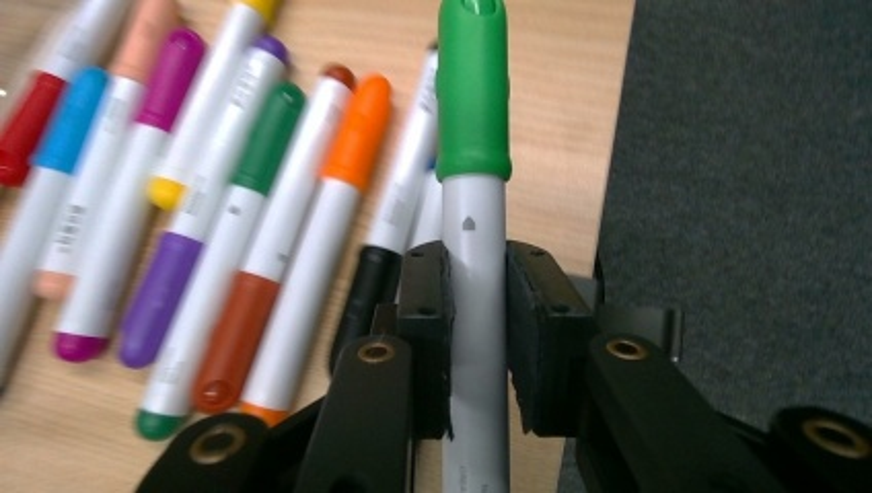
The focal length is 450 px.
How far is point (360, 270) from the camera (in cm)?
15.4
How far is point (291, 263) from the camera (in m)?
0.16
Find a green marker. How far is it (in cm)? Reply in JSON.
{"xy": [474, 165], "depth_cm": 9.5}
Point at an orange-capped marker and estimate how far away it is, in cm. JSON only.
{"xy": [282, 352], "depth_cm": 14.9}
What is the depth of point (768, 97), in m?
0.89
